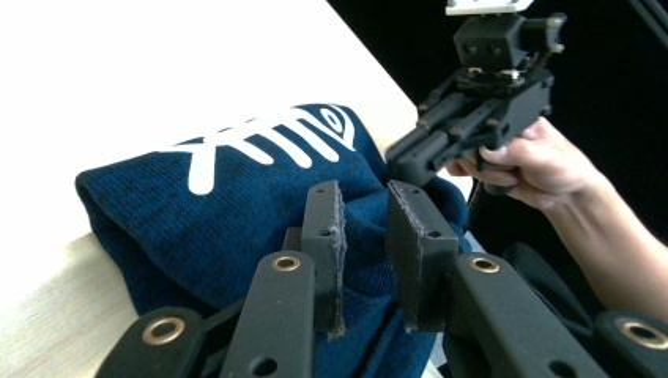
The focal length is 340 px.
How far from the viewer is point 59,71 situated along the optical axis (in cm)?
17.8

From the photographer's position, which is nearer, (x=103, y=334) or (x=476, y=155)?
(x=103, y=334)

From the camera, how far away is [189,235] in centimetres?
10.7

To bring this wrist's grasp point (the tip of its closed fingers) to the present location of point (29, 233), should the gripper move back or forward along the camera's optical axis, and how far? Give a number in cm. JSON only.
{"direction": "forward", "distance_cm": 2.2}

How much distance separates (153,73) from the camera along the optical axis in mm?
217

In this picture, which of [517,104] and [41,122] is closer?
[41,122]

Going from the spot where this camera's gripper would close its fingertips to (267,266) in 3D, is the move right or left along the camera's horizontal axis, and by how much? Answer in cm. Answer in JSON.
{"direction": "left", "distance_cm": 2.3}

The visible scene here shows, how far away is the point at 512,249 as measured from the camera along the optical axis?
428 mm

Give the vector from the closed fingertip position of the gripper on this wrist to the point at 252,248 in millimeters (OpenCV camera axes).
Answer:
(-38, 13, 8)

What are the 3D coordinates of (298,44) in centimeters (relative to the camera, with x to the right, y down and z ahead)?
(-3.7, -15.1, 35.6)

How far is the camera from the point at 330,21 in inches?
17.35

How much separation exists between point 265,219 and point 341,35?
0.374 meters

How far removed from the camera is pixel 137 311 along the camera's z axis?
0.433 ft

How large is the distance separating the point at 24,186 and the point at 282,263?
0.460 ft

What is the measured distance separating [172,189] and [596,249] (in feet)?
1.146

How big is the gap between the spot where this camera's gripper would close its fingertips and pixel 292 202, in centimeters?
4.5

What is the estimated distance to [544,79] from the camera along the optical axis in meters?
0.230

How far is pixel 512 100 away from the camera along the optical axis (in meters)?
0.221

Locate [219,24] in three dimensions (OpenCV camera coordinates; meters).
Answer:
(-0.097, -0.139, 0.287)

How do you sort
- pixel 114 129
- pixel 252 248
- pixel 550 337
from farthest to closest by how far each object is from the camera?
pixel 114 129 → pixel 252 248 → pixel 550 337

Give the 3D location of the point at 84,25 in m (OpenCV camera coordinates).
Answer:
(-0.149, -0.097, 0.202)

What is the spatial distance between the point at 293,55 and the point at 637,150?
1.209 meters

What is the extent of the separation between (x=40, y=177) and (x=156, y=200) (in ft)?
0.285

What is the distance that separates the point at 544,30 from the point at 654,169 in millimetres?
1187

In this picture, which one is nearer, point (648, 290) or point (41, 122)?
point (41, 122)

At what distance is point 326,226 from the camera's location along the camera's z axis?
82 millimetres

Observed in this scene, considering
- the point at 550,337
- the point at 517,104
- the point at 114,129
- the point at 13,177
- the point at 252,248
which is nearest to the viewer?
the point at 550,337
